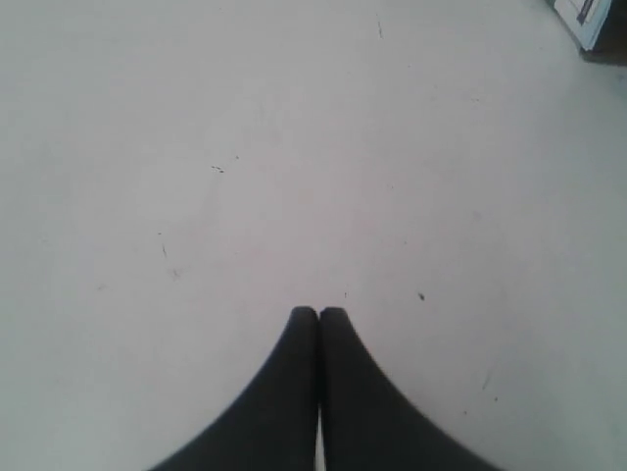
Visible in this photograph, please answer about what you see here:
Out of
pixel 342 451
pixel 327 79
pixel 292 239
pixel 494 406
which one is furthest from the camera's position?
pixel 327 79

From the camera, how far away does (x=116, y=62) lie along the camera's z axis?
374mm

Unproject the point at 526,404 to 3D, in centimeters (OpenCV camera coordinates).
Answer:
(9.9, 8.8, 22.6)

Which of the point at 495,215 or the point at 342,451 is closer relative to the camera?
the point at 342,451

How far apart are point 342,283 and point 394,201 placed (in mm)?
73

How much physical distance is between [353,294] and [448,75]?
231mm

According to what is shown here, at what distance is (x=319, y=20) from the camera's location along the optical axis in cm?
44.6

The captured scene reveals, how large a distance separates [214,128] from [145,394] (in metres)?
0.18

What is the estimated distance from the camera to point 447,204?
0.31 m

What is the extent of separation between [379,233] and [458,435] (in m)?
0.12

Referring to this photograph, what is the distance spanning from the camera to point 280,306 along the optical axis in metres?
0.25

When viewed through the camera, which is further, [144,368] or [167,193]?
[167,193]

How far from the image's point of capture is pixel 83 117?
12.98 inches

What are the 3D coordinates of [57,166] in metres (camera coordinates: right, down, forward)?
(-0.156, -0.029, 0.298)

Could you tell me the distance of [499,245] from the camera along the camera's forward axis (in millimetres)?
287

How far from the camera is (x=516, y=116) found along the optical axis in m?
0.37

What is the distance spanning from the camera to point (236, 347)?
0.23 m

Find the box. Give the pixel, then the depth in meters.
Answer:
[589, 15], 0.417 meters
